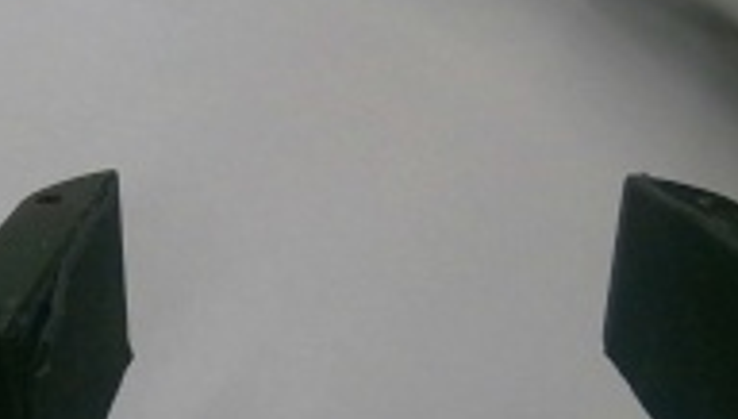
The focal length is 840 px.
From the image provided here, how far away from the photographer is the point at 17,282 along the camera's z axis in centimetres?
7.5

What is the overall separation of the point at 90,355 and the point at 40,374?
0.048ft

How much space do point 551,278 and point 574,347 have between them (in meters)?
0.024

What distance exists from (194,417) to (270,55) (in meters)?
0.125

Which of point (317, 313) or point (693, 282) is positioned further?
point (317, 313)

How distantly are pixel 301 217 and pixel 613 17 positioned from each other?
0.210 meters

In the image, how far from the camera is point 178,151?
224 mm

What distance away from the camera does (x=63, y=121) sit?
0.213 metres

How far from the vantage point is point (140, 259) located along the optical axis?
20.0 centimetres

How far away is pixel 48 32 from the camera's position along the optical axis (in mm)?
227

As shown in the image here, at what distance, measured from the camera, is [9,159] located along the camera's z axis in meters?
0.198

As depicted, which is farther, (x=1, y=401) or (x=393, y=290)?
(x=393, y=290)

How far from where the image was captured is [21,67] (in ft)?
0.707

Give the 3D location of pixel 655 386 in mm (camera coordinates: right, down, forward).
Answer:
(33, 21, 101)

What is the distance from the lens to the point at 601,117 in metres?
0.330

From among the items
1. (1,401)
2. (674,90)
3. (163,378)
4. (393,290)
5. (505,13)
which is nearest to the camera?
(1,401)

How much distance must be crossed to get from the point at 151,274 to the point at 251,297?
0.085 ft

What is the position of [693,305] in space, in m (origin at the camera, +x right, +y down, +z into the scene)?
(0.035, 0.011, 0.095)

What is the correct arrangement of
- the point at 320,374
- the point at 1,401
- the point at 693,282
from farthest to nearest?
the point at 320,374, the point at 693,282, the point at 1,401

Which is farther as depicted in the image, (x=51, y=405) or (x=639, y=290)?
(x=639, y=290)

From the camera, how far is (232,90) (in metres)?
0.247

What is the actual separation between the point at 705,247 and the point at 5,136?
6.62 inches

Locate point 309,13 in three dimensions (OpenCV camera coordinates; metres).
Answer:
(-0.021, -0.067, 0.284)
